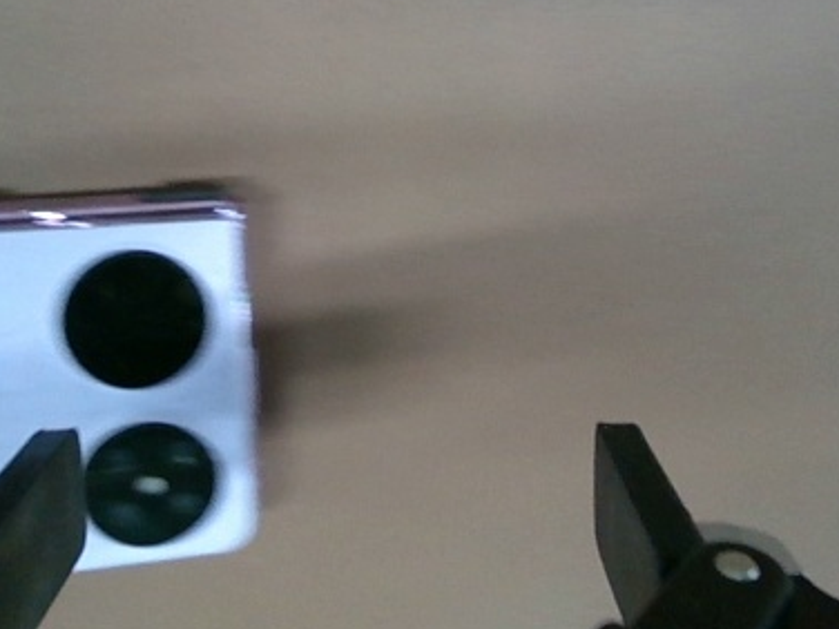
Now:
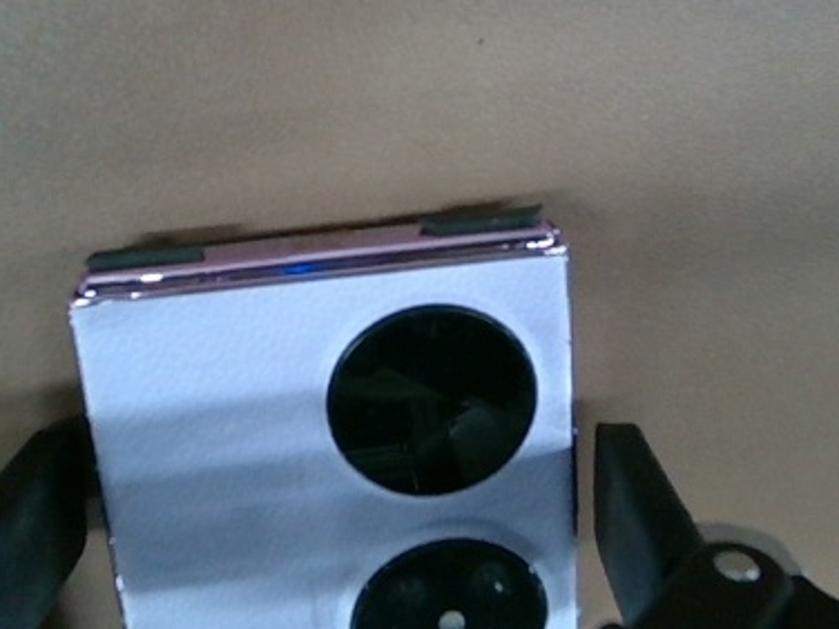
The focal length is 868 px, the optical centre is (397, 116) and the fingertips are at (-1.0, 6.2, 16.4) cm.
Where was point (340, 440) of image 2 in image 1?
[66, 344]
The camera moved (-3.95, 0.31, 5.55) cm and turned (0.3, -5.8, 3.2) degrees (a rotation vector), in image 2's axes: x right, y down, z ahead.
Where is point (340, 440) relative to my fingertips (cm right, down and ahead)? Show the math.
In image 1: (66, 344)
Lens distortion: small
Without the rotation = (66, 344) rotated by (-0.3, 5.8, -3.2) degrees = (176, 357)
Disparity in x = 176 - 340 = -164 px
Pixels from centre = 176 - 397 = -221 px
Depth = (focal length × move right - pixels from centre × move ahead) / disparity = (868 × (-3.95) - (-221) × 5.55) / (-164) = (-3428.6 - (-1226.55)) / (-164) = -2202.05 / (-164) = 13.4 cm
Right of the camera = (x - centre x) × depth / focal length = (340 - 397) × 13.4 / 868 = -0.9 cm
Down from the camera = (y - centre y) × depth / focal length = (440 - 116) × 13.4 / 868 = 5.0 cm
From the fingertips = (right, down, depth) - fingertips = (-0.9, 5.0, 13.4) - (-1.0, 6.2, 16.4) = (0.1, -1.2, -3.0) cm
Would closing now pinch that exact spot? maybe
